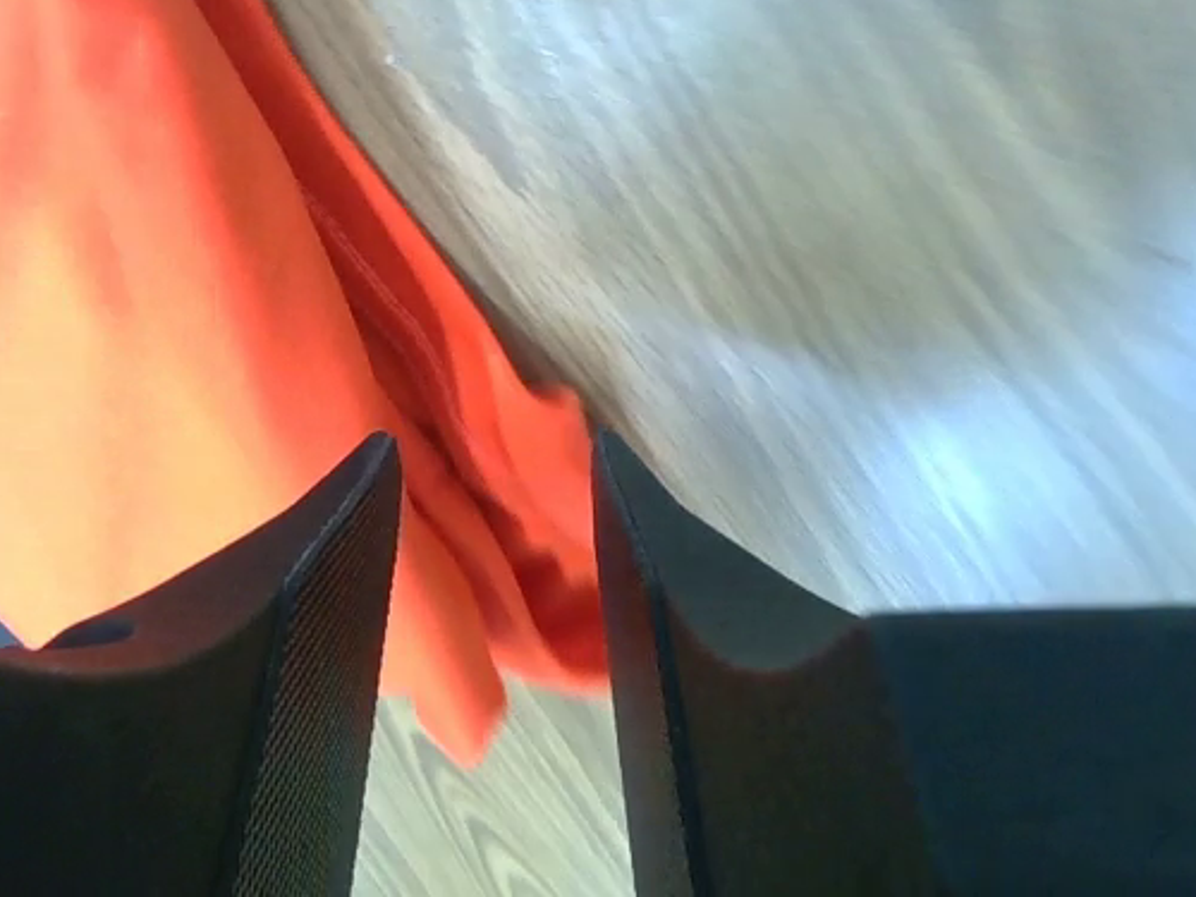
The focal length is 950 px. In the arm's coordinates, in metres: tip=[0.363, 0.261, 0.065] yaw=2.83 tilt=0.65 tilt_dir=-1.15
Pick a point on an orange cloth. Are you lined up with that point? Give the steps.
Orange cloth: pixel (94, 269)
Going straight down, the gripper lands at: (594, 355)
Offset right in the picture ≈ -0.098 m
Offset up in the picture ≈ 0.013 m
Picture right, in the arm's axes = (cos(yaw), sin(yaw)) = (cos(2.83), sin(2.83)) = (-0.952, 0.307)
Picture up, in the arm's axes = (-sin(yaw), cos(yaw)) = (-0.307, -0.952)
Move = offset right × picture right + offset up × picture up = -0.098 × (-0.952, 0.307) + 0.013 × (-0.307, -0.952) = (0.089, -0.042) m
Target = tip + move = (0.363, 0.261) + (0.089, -0.042) = (0.452, 0.219) m
Length of the move = √(0.089² + (-0.042)²) = 0.098 m
Lined up (within 0.02 m)? 0.098 ≥ 0.02, so no
